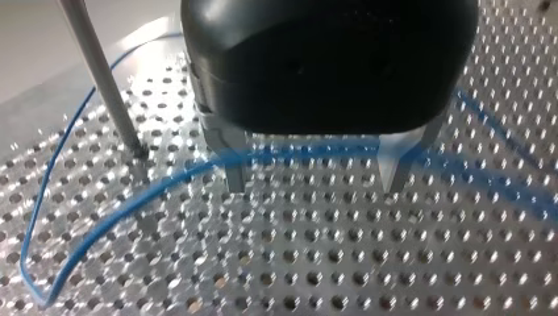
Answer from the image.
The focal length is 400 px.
how far away is pixel (78, 105) from the camera in this shot
around 31.7 centimetres
the depth at the post located at (104, 84)?
around 23.7 centimetres
Please report the distance between the lens and pixel (148, 62).
around 34.7 centimetres
Q: distance between pixel (469, 141) and the post located at (104, 84)?
around 25.8 centimetres
